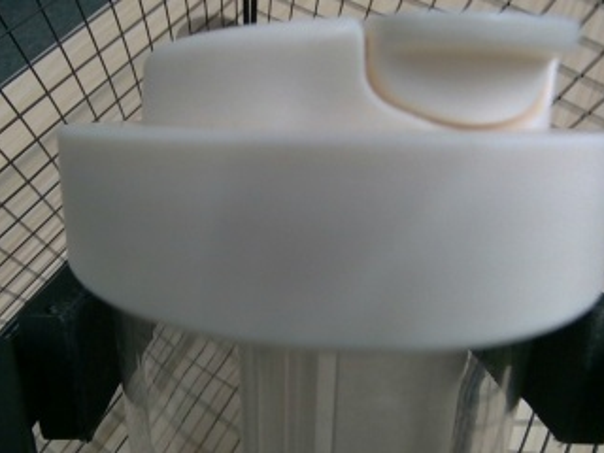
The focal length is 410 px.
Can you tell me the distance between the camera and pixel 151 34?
0.294 meters

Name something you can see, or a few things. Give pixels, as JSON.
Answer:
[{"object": "wide white lid", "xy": [340, 234]}]

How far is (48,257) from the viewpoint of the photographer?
209 millimetres

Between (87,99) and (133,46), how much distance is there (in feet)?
0.212

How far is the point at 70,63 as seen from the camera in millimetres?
263

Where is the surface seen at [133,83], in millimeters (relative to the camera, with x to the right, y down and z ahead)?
(-116, -98, 272)

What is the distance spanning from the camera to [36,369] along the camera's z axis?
0.065m

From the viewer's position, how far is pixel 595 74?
32.4cm

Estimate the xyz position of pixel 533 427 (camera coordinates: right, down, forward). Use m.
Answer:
(0.110, 0.096, 0.204)

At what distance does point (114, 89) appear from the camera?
259 mm

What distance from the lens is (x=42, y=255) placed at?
0.208m

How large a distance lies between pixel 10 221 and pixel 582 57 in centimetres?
41.4

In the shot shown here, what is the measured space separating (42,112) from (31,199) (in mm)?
65

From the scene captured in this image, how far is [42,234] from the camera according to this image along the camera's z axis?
0.214 metres
